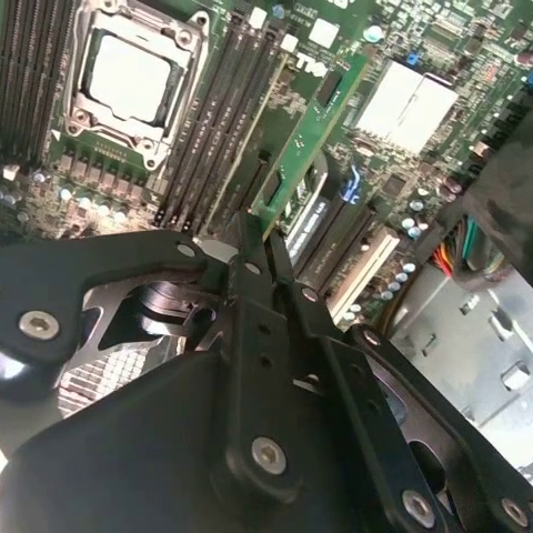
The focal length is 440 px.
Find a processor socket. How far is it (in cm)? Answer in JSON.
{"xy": [138, 66], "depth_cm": 26.1}
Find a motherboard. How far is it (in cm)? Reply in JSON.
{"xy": [251, 113], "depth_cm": 27.5}
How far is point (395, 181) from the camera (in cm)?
28.9
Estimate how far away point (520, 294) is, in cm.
23.0
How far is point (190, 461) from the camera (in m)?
0.067
